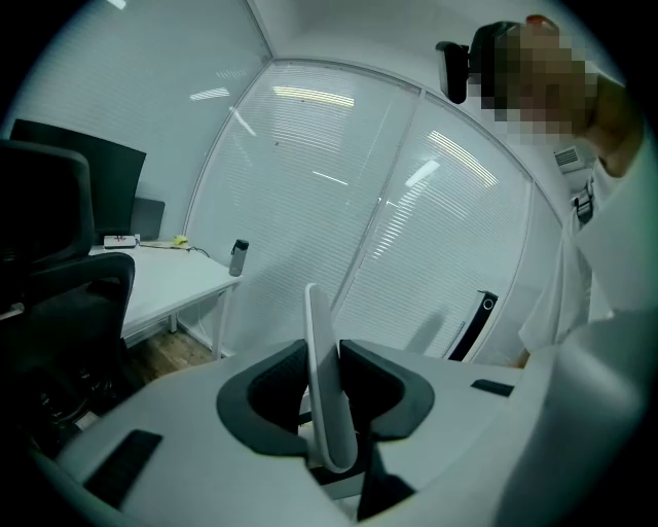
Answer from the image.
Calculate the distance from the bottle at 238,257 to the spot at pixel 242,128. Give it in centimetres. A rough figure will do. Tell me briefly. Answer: Just about 87 cm.
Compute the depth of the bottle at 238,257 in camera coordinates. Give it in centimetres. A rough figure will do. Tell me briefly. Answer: The depth is 78 cm.
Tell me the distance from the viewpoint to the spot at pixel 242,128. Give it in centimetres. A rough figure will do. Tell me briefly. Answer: I'd say 76 cm.
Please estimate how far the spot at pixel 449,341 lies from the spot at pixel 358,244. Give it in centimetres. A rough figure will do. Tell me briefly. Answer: Best guess: 95 cm.
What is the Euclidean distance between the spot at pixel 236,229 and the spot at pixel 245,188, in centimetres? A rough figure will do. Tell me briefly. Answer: Roughly 25 cm.
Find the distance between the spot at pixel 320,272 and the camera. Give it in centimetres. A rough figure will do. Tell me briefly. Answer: 85 cm, roughly.
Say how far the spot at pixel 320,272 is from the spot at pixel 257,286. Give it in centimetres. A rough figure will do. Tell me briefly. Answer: 39 cm
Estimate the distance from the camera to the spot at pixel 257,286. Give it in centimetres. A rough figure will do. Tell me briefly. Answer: Around 89 cm.
